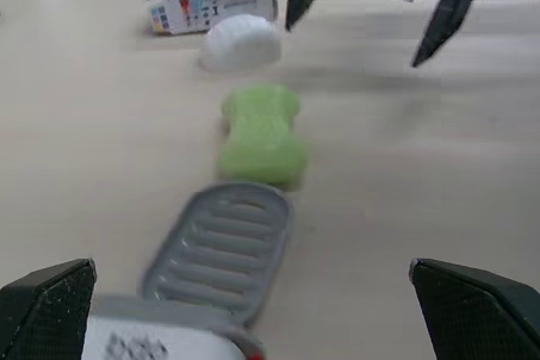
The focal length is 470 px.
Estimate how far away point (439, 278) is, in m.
0.091
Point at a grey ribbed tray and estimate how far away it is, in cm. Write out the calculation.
Location: (223, 244)
Edges: (170, 230), (279, 264)
Span in the image = √((279 − 170)² + (264 − 230)²) = 114 px
Actual span ≈ 5.6 cm
Distance from the camera = focal length × actual span / span in the image = 470 × 5.6 / 114 = 23.1 cm
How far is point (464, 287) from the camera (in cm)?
8.2
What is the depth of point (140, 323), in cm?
16.4
